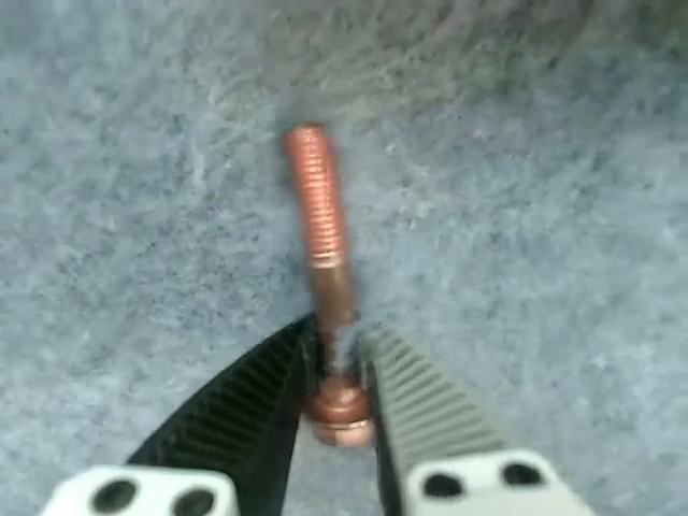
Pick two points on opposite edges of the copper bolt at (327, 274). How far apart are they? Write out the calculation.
Actual span ≈ 7.9 cm
Edges: (314, 123), (342, 445)
Apparent span = √((342 − 314)² + (445 − 123)²) = 323 px
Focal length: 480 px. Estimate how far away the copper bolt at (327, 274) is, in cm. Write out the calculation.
Depth = focal length × actual span ÷ apparent span = 480 × 7.9 ÷ 323 = 11.7 cm
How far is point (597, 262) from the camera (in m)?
0.12
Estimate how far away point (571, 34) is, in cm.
9.8
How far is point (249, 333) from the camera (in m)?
0.12
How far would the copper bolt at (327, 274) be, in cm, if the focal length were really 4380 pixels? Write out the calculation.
Depth = focal length × actual span ÷ apparent span = 4380 × 7.9 ÷ 323 = 107.1 cm
